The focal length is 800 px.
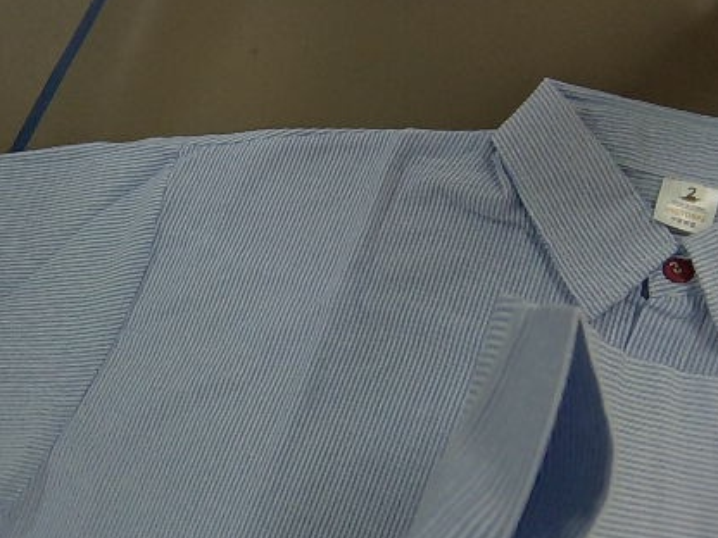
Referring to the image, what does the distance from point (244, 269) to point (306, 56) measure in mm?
131

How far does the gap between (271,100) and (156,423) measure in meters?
0.189

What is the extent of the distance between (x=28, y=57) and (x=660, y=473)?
0.432 meters

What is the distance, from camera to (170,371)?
41.1cm

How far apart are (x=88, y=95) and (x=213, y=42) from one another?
3.30 inches

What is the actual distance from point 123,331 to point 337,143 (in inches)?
6.07

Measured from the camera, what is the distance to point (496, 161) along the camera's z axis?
0.406 meters

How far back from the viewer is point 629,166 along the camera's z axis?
396mm

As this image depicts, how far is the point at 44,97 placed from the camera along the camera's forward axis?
48.6 centimetres

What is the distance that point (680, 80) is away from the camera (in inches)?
16.03

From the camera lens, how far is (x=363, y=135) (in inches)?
16.92

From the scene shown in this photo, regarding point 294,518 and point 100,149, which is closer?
point 294,518

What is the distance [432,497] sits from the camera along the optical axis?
0.608 feet

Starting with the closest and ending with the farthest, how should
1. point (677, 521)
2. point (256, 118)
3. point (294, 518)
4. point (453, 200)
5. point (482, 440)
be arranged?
point (482, 440)
point (677, 521)
point (294, 518)
point (453, 200)
point (256, 118)

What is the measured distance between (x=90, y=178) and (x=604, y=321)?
291 mm

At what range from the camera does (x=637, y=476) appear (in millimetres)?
347

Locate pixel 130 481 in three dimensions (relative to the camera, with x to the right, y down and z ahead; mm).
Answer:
(-115, 107, 394)

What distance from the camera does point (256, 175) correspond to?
43.5cm

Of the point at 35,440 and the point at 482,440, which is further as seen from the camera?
the point at 35,440

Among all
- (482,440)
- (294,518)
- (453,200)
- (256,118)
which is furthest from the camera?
(256,118)

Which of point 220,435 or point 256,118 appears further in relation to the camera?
point 256,118

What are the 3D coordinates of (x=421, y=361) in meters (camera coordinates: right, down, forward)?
(0.030, 0.044, 0.387)

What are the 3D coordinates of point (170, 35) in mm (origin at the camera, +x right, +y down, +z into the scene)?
(-115, -143, 480)
